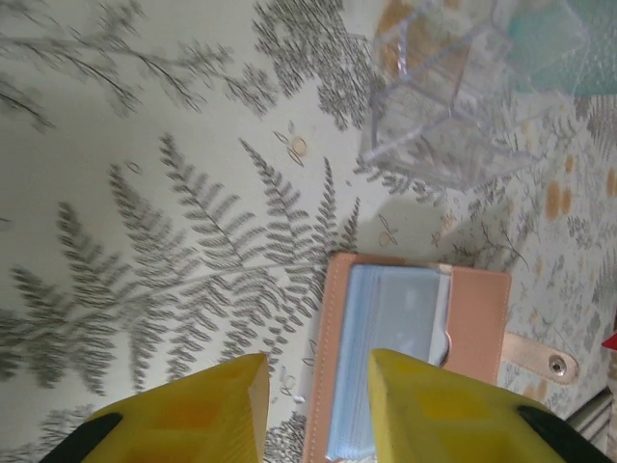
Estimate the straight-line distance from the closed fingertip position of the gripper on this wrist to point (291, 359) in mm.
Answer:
80

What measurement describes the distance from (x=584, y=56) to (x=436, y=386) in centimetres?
24.8

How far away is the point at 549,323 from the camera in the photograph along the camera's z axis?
0.39m

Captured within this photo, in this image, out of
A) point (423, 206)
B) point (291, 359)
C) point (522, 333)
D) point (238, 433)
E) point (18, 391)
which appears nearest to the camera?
point (238, 433)

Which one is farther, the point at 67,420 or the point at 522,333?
the point at 522,333

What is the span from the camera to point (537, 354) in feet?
0.81

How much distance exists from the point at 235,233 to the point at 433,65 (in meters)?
0.16

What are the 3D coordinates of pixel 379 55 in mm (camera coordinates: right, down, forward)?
(34, -89, 188)

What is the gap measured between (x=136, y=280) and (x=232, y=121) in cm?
6.6

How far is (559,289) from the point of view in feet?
1.33

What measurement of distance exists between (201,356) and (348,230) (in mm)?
89

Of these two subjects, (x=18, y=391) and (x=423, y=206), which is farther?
(x=423, y=206)

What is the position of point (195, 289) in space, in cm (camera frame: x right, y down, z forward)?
(-4.3, 2.1, 13.7)

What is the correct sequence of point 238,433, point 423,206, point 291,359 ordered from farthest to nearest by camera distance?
point 423,206, point 291,359, point 238,433

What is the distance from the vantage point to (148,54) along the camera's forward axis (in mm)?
119

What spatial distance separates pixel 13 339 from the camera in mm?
104

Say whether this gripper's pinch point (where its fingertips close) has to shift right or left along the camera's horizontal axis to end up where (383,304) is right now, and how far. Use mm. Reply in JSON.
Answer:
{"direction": "right", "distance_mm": 34}

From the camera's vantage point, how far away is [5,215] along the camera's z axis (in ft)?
0.33

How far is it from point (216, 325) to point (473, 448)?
0.10 m

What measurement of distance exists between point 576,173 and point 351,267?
1.183 ft

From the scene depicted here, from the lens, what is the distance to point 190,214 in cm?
13.3

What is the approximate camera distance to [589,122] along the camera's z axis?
41.9 cm

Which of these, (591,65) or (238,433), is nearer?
(238,433)

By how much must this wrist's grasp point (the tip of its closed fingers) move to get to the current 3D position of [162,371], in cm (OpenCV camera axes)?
(-5.5, 1.5, 3.8)

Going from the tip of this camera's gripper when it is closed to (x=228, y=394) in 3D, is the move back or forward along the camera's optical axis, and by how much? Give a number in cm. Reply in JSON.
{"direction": "back", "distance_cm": 2.4}

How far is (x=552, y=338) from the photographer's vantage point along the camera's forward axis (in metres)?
0.41

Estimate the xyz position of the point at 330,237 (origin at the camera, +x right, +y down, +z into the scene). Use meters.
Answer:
(0.009, 0.003, 0.178)
